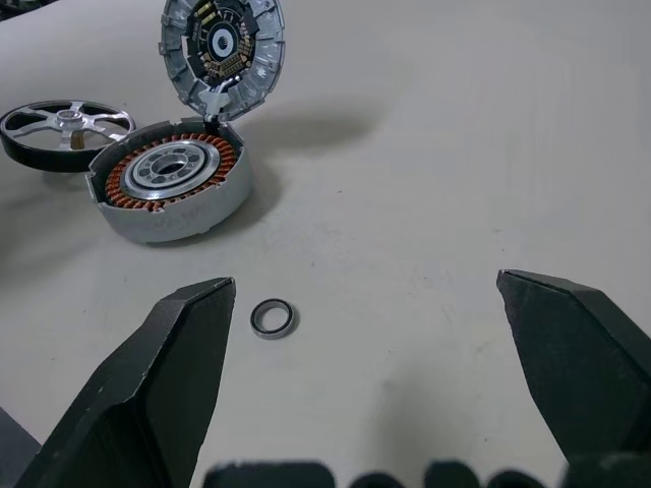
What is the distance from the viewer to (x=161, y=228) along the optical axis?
0.710ft

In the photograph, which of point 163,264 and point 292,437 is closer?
point 292,437

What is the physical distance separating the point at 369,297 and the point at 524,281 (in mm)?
104

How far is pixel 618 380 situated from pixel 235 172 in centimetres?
20.0

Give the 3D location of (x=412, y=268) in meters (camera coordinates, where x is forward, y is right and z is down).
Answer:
(0.201, 0.046, 0.013)

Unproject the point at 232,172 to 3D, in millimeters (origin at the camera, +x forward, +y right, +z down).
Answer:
(226, -50, -40)

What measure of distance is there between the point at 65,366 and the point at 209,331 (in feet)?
0.447

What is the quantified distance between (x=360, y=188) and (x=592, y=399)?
0.195 m

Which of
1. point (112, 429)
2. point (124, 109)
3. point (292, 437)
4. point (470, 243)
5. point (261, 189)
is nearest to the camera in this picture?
point (112, 429)

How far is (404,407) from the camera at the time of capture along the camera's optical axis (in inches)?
5.96

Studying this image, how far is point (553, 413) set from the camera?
0.079m

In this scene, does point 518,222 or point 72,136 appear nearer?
point 518,222

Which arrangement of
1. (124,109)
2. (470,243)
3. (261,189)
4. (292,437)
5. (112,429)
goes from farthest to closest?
(124,109), (261,189), (470,243), (292,437), (112,429)

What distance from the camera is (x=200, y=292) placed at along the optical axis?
0.276 feet

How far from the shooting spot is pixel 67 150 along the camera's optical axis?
257 mm

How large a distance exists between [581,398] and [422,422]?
0.084 m

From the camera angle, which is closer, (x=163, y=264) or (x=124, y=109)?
(x=163, y=264)

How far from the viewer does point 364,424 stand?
0.148m

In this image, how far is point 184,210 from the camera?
0.709ft

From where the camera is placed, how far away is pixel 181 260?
219 millimetres

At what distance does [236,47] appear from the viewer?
249mm

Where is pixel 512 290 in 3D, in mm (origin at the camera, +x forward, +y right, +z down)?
(96, 46, 11)

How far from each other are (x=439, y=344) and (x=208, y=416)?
0.114 m
